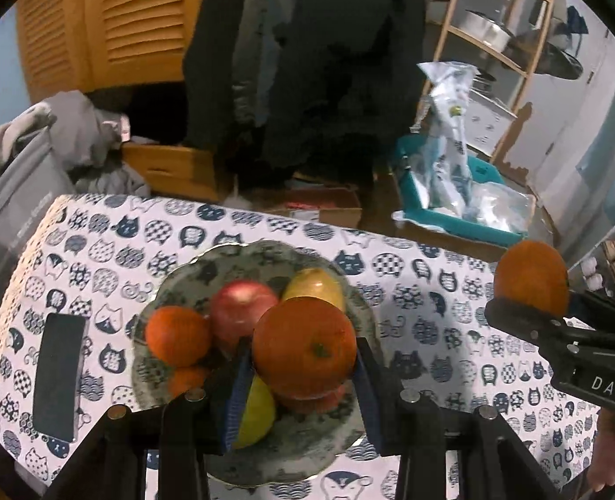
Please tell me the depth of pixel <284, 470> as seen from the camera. Pixel <284, 470> sits about 20.0 centimetres away.
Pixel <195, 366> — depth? Its depth is about 22.2 centimetres.
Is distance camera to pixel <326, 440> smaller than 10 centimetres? No
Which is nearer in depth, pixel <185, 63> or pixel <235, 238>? Pixel <235, 238> is in front.
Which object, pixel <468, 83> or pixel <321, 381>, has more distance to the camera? Farther: pixel <468, 83>
